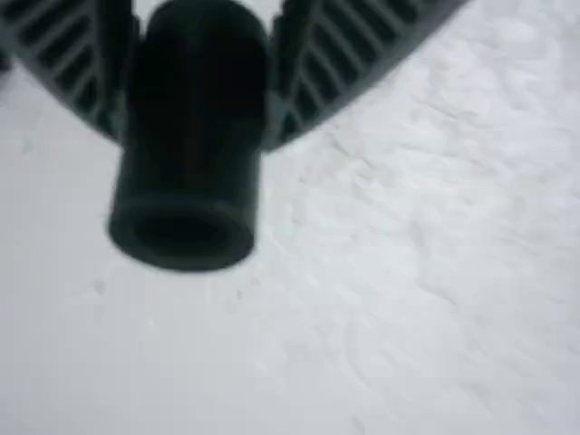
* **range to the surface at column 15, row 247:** 28.0 cm
